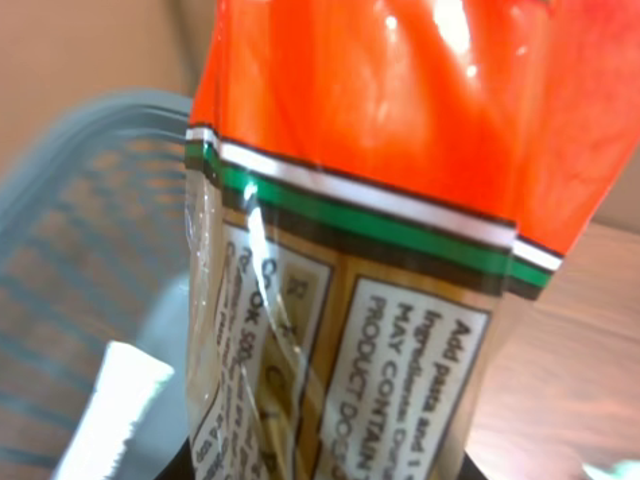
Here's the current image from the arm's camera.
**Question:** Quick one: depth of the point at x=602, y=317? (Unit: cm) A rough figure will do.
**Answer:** 56

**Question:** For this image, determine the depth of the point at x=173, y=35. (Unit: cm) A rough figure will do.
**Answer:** 66

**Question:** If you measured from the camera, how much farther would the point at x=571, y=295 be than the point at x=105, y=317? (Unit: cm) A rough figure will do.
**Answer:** 14

